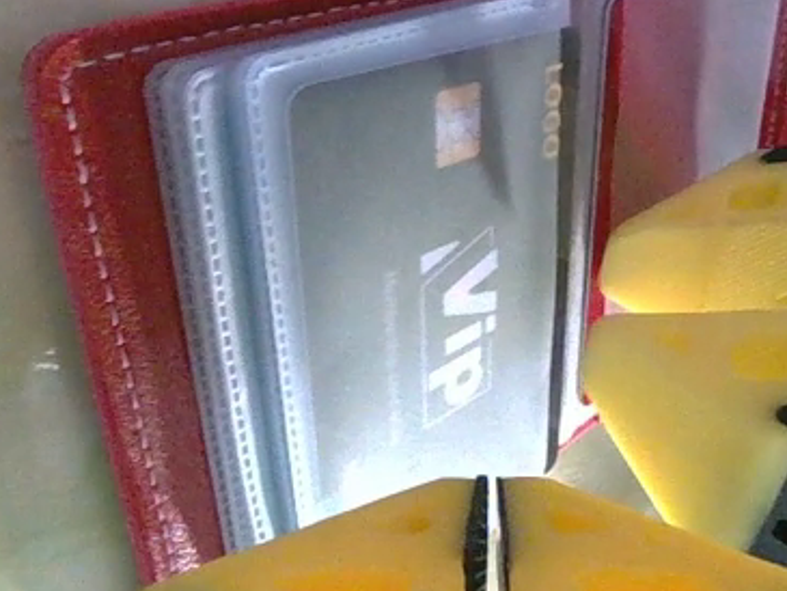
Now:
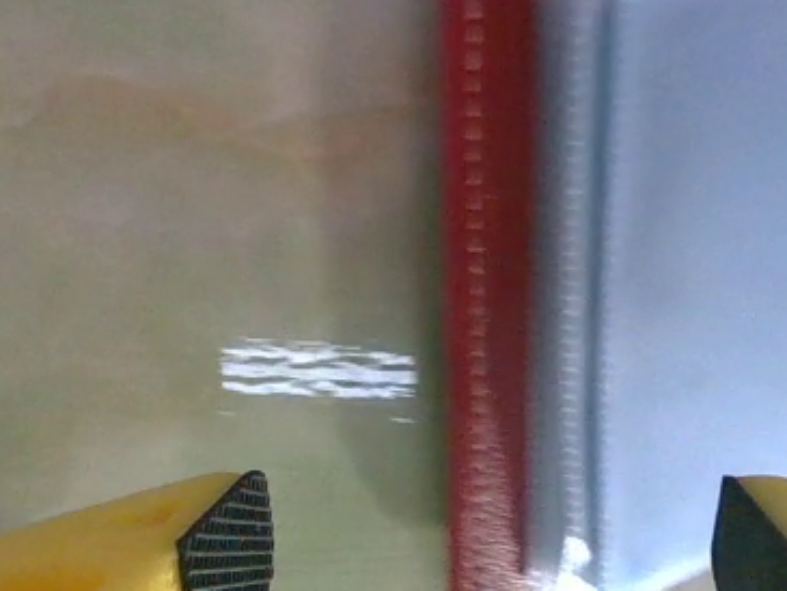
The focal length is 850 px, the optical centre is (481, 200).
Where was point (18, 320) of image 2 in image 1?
out of view
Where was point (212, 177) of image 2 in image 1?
out of view
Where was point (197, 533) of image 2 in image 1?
on the gripper
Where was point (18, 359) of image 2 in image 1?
out of view
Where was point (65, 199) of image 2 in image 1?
out of view
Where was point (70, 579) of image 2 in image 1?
on the gripper
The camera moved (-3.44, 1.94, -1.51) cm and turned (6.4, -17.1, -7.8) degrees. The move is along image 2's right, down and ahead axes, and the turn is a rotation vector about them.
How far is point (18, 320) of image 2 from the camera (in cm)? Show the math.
In image 1: out of view, so can't triangulate
Estimated depth ≈ 9.5 cm
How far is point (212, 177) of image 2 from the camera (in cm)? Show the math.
In image 1: out of view, so can't triangulate
Estimated depth ≈ 10.0 cm
